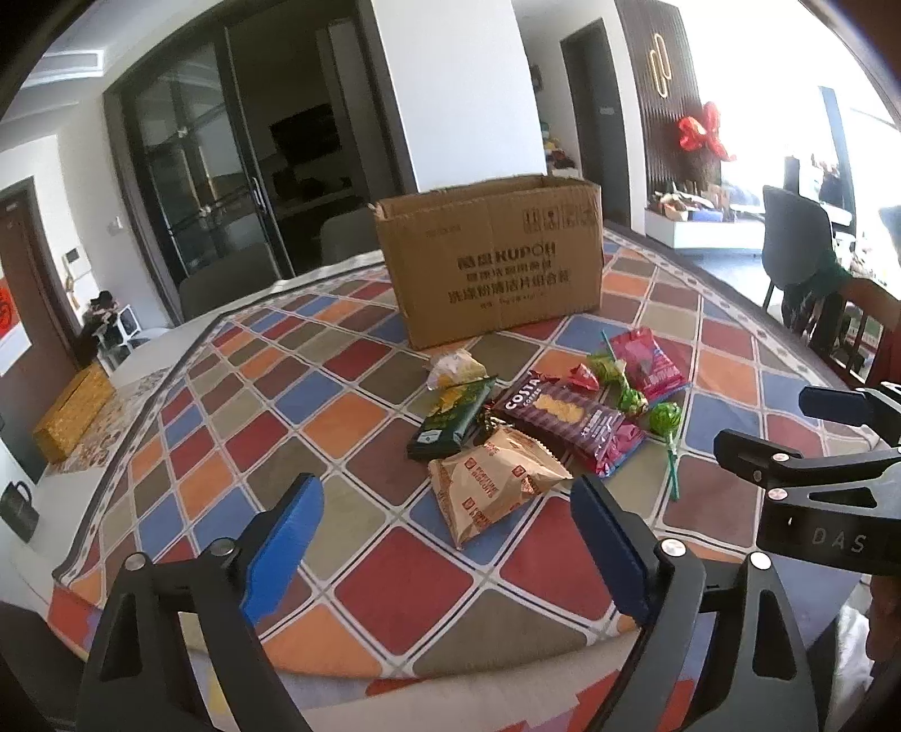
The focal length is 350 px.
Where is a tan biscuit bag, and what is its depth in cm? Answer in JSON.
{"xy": [493, 487], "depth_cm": 19.3}
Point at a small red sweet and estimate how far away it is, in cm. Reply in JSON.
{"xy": [583, 376], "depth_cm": 26.4}
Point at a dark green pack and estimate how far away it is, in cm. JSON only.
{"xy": [451, 420], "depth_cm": 25.1}
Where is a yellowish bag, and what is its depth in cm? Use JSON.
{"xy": [456, 366], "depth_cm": 29.5}
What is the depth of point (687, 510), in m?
0.17
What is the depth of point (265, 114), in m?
2.35
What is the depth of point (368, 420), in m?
0.31
